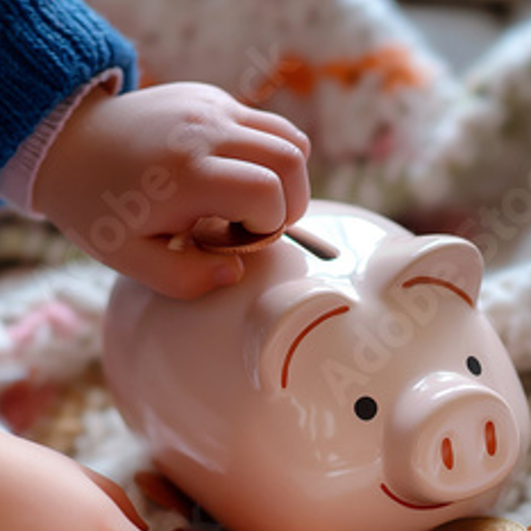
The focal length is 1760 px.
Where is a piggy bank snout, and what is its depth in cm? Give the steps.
Position in the image: (450, 441)
Edge pixels: (386, 475), (511, 409)
Span in the image = √((511 - 386)² + (475 - 409)²) = 141 px
True span ≈ 3.4 cm
Depth = focal length · true span / span in the image = 1760 · 3.4 / 141 = 42.4 cm
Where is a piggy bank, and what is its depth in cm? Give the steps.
Position in the image: (327, 389)
Edge pixels: (105, 371), (527, 411)
Span in the image = √((527 - 105)² + (411 - 371)²) = 424 px
True span ≈ 10.5 cm
Depth = focal length · true span / span in the image = 1760 · 10.5 / 424 = 43.6 cm
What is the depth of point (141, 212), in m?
0.454
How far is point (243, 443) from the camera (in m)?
0.436
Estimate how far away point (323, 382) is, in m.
0.430
